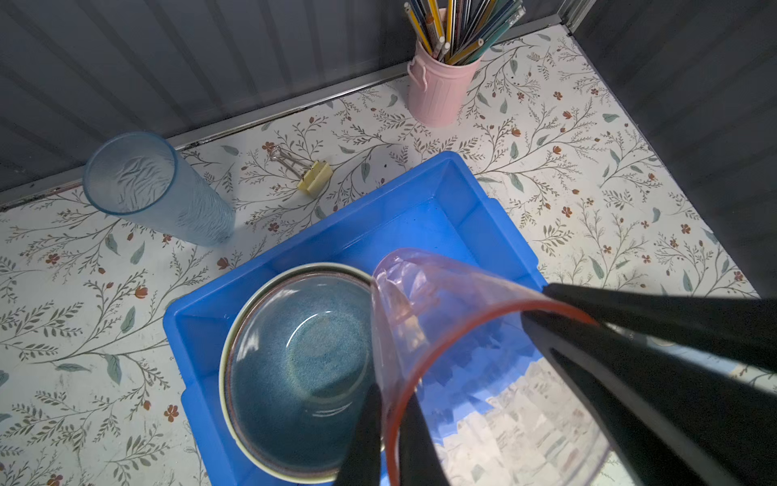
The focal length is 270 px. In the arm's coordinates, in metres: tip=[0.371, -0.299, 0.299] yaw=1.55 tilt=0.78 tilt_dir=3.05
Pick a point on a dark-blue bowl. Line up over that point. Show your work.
Dark-blue bowl: at (302, 361)
Where the gripper would land: (373, 361)
Offset right in the image ≈ -0.069 m
Offset up in the image ≈ 0.000 m
Image right, in the arm's axes = (cos(yaw), sin(yaw)) = (cos(1.55), sin(1.55)) = (0.021, 1.000)
Image up, in the arm's axes = (-sin(yaw), cos(yaw)) = (-1.000, 0.021)
Move = offset right × image right + offset up × image up = -0.069 × (0.021, 1.000) + 0.000 × (-1.000, 0.021) = (-0.001, -0.069) m
New position = tip + move = (0.371, -0.299) + (-0.001, -0.069) = (0.370, -0.368) m
Distance to move = √((-0.001)² + (-0.069)²) = 0.069 m
Lined up before the move (within 0.02 m)? 0.069 ≥ 0.02, so no
